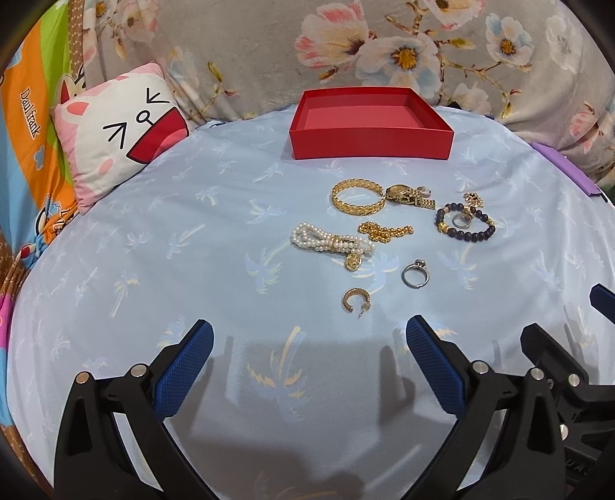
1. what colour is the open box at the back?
red
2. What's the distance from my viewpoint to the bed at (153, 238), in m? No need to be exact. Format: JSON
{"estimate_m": 0.23}
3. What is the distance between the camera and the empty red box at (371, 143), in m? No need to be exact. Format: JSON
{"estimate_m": 0.30}
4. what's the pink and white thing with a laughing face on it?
a cushion
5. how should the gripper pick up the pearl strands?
gently pinch the bundle, don't tug
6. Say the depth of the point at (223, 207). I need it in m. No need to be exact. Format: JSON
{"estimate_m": 0.26}
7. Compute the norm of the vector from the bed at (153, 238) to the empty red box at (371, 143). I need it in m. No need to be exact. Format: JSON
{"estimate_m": 0.31}
